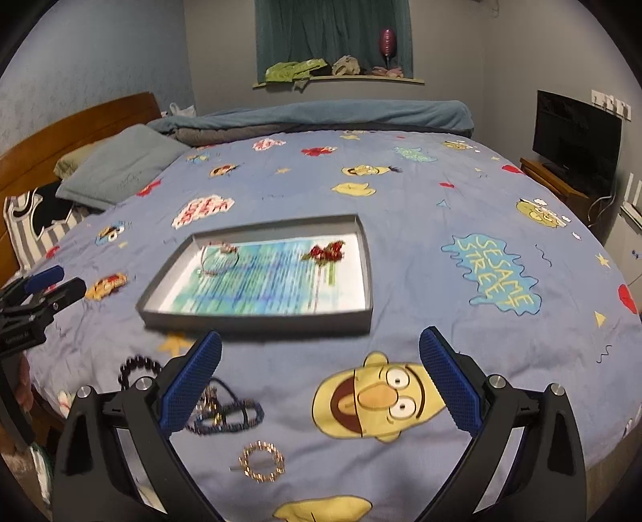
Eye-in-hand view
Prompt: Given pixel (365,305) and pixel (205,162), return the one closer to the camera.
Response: Pixel (365,305)

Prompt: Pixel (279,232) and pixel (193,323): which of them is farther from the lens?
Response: Pixel (279,232)

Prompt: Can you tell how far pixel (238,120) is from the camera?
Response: Roughly 111.5 cm

